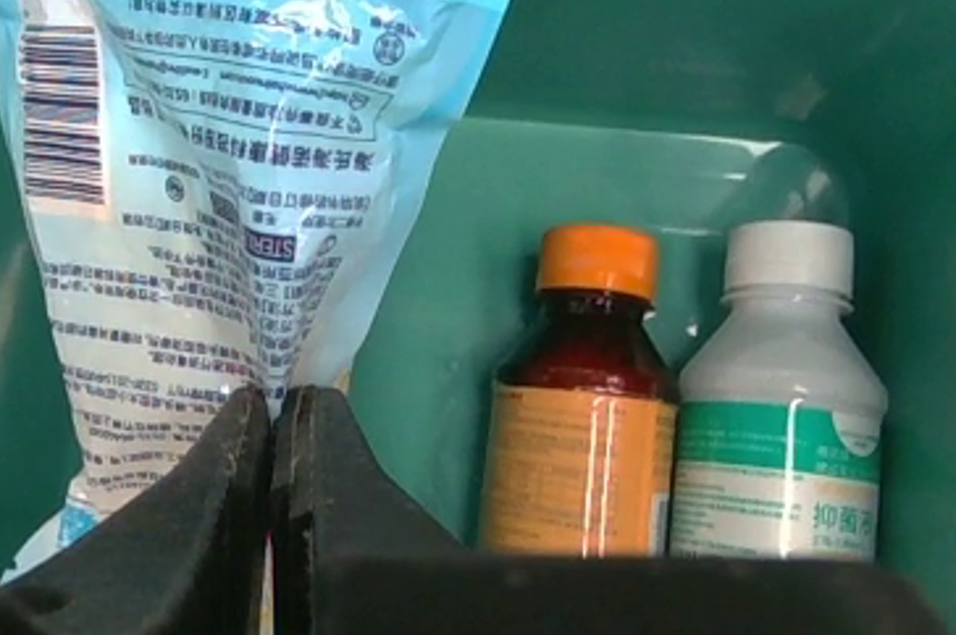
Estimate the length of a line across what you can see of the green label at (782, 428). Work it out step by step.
True size ≈ 1.4 cm
Endpoints: (777, 470), (785, 404)
Size in pixels = √((785 − 777)² + (470 − 404)²) = 66 px
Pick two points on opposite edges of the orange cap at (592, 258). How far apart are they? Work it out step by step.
True size ≈ 2.7 cm
Endpoints: (542, 254), (657, 265)
Size in pixels = √((657 − 542)² + (265 − 254)²) = 116 px
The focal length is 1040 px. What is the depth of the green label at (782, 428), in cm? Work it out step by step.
Depth = focal length × true size ÷ size in pixels = 1040 × 1.4 ÷ 66 = 22.1 cm
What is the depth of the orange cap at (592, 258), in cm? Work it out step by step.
Depth = focal length × true size ÷ size in pixels = 1040 × 2.7 ÷ 116 = 24.2 cm
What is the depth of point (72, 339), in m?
0.150
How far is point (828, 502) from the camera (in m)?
0.222
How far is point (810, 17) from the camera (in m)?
0.215
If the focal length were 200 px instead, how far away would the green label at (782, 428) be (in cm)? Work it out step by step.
Depth = focal length × true size ÷ size in pixels = 200 × 1.4 ÷ 66 = 4.2 cm
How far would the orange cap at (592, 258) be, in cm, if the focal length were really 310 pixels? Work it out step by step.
Depth = focal length × true size ÷ size in pixels = 310 × 2.7 ÷ 116 = 7.2 cm
